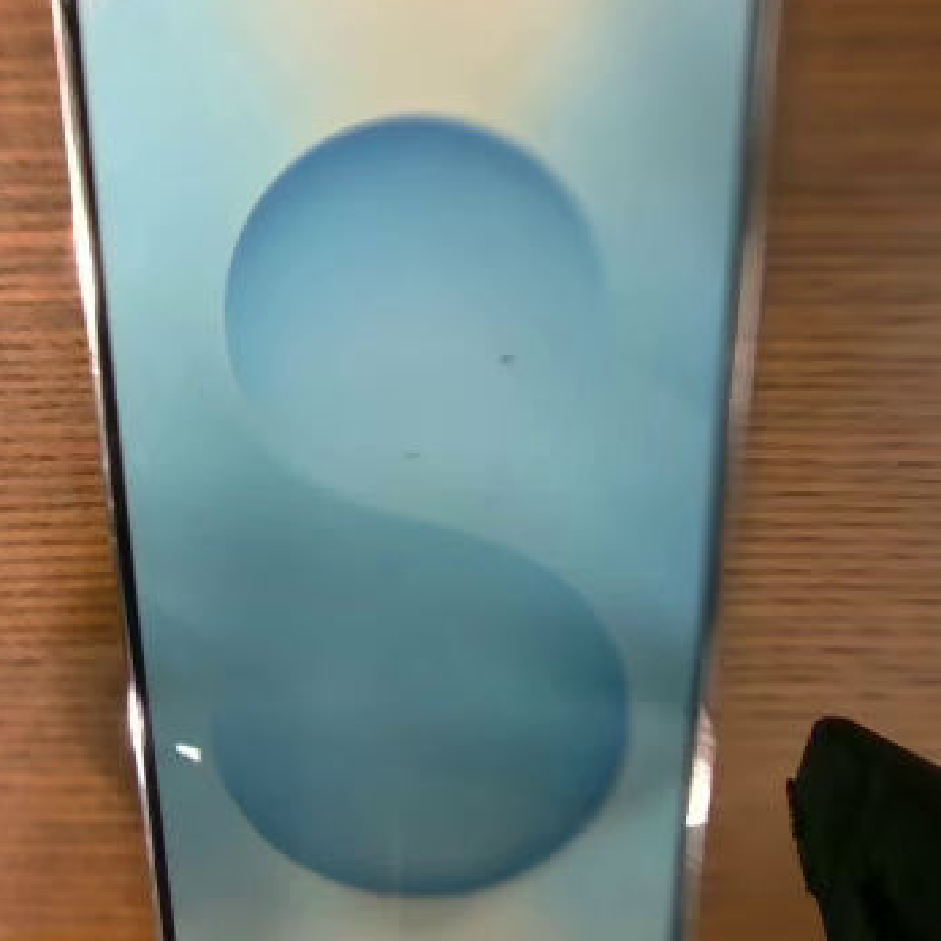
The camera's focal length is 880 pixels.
[request] Is the phone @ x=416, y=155 at a distance of less than 130 mm from the tips of the gripper fingers?
[reply] Yes
